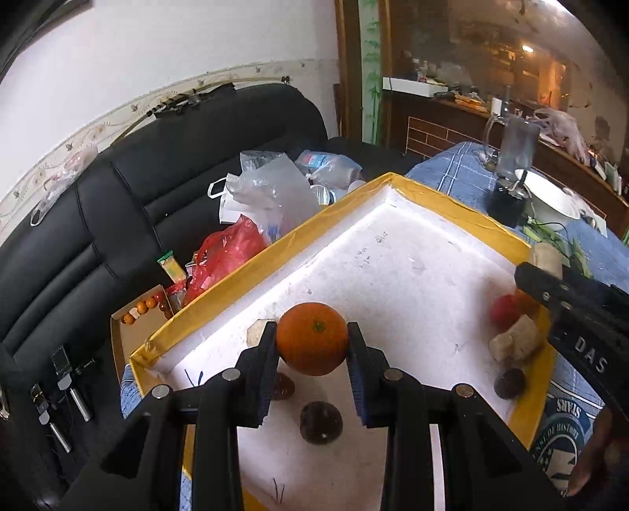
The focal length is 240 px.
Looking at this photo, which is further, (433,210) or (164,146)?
(164,146)

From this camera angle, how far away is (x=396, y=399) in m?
0.064

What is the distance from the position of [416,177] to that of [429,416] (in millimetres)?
367

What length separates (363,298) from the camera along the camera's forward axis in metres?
0.195

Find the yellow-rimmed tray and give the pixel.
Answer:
[251,261]

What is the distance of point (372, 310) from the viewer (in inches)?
7.37

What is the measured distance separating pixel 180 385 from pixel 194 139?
0.782 metres

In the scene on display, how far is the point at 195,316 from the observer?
14.7 centimetres

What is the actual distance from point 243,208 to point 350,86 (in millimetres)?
972

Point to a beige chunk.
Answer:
(517, 342)

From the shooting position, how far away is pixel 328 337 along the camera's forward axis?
0.098m

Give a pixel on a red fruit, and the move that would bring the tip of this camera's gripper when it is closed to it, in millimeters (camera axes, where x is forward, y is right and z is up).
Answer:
[505, 309], offset (23, 162, -2)

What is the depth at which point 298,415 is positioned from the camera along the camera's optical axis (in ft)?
0.440

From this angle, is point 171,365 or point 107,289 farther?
point 107,289

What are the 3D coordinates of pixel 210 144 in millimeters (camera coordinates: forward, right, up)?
(702, -346, 413)

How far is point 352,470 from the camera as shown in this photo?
10.8 cm

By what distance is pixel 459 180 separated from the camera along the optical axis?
34.1 centimetres

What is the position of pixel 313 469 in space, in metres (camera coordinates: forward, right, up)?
(0.109, 0.001, -0.124)

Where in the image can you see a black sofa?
(98, 220)

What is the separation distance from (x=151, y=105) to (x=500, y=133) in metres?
1.294

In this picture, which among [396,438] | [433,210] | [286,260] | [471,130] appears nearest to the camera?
[396,438]
